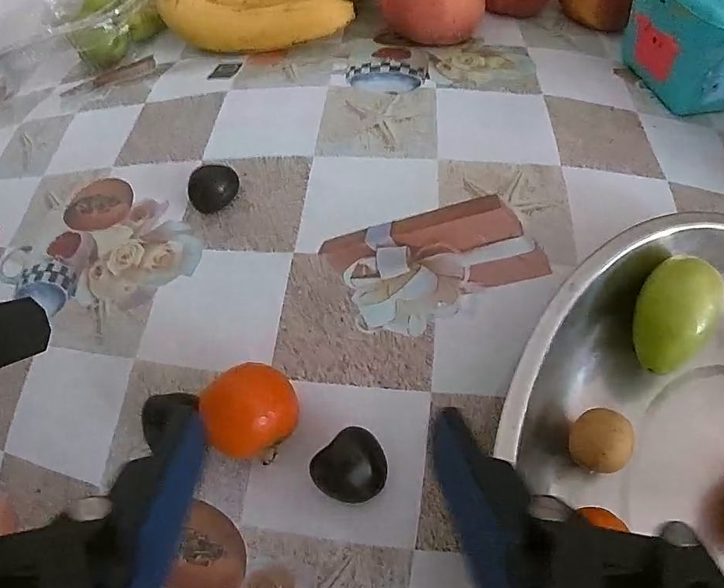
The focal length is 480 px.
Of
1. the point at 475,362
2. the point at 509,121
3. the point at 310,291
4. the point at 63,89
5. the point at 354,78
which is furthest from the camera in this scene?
the point at 63,89

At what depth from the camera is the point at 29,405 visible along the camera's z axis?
191 millimetres

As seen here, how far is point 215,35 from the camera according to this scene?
11.67 inches

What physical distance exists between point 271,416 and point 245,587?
69 millimetres

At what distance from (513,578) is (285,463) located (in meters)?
0.124

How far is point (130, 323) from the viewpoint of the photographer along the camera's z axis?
210 mm

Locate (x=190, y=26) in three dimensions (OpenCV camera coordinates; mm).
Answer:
(-123, -200, 298)

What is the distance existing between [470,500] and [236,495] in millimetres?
115

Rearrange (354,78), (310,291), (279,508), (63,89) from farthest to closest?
(63,89) → (354,78) → (310,291) → (279,508)

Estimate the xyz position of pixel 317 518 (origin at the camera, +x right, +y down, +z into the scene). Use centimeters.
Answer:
(-1.5, 8.3, 16.2)

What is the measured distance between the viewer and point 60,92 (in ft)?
1.079

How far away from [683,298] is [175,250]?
23.1cm

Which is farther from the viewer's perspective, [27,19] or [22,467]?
[27,19]

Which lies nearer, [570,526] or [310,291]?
[570,526]

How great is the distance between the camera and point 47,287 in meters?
0.226

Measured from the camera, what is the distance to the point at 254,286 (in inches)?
8.38

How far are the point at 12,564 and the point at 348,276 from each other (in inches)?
6.80

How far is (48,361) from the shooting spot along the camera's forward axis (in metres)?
0.203

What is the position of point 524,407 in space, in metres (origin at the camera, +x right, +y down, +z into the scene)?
(0.053, 0.036, 0.145)

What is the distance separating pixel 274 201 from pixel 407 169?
0.228 ft

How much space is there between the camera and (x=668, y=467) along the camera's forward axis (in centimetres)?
15.5

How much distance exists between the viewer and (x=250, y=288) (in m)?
0.212

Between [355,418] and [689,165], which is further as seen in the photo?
[689,165]
